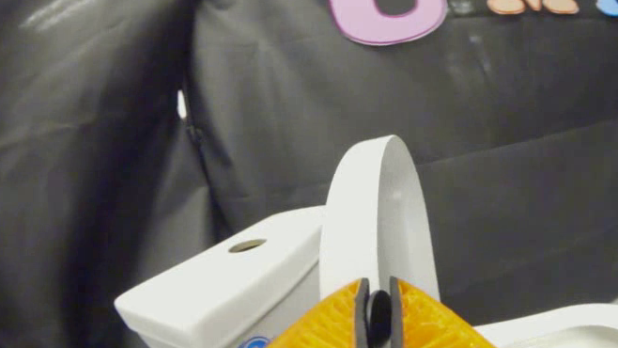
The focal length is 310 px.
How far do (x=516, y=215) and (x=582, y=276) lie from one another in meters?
0.397

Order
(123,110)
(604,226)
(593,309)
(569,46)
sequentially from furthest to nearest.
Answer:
(604,226) → (569,46) → (123,110) → (593,309)

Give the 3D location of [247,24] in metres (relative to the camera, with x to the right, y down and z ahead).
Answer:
(-0.177, -0.419, 0.685)

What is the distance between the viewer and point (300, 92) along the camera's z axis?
2.279 ft

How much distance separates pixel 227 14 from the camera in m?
0.683

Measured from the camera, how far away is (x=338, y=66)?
673 millimetres

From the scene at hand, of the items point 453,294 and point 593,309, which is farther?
point 453,294

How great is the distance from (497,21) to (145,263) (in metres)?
0.992

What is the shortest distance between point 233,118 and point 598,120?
98.5 cm

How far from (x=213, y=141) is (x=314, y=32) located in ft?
1.228

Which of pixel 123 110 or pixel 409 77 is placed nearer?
pixel 123 110

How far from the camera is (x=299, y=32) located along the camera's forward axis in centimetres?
67.5

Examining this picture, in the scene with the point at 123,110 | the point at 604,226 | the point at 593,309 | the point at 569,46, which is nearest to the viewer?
the point at 593,309

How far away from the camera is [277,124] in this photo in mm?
706

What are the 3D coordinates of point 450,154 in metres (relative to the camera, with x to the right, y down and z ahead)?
(0.327, -0.051, 0.662)

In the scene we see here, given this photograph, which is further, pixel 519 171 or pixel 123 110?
pixel 519 171

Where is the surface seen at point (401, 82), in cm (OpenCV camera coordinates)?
(20.6, -24.3, 65.6)

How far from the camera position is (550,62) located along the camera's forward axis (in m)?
0.565

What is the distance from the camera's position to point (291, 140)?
70.6 centimetres

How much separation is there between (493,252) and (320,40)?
74.8 centimetres

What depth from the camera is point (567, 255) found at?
24.63 inches

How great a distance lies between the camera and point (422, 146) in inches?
26.38

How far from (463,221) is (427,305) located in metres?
0.650
